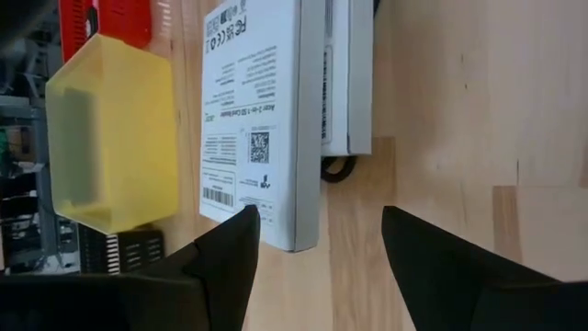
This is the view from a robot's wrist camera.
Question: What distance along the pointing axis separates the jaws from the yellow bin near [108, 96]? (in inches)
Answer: 6.9 inches

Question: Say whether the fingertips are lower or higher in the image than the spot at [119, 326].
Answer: higher

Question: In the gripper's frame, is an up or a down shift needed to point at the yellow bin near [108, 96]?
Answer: up

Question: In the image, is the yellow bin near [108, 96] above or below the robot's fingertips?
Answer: above

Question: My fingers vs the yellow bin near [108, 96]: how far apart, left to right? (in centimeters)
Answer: left: 18.1 centimeters

